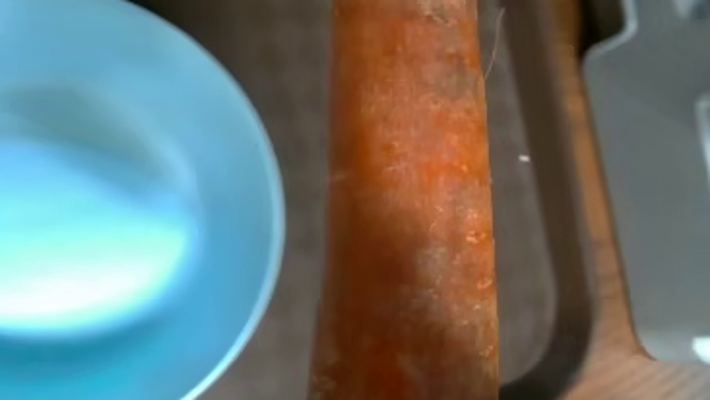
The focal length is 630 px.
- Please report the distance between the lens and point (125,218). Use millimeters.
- Around 207 millimeters.
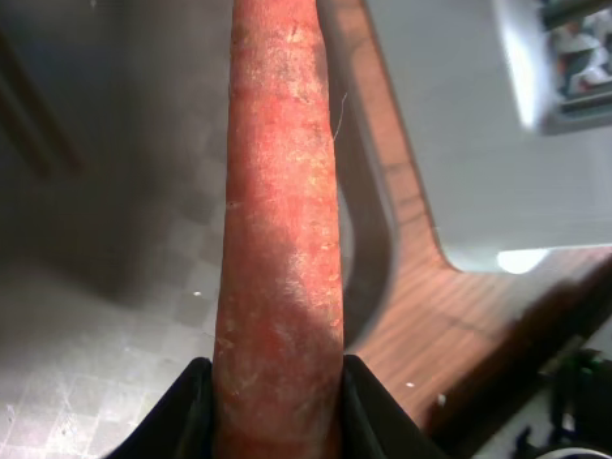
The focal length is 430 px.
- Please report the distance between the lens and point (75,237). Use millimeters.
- Around 133 millimeters.
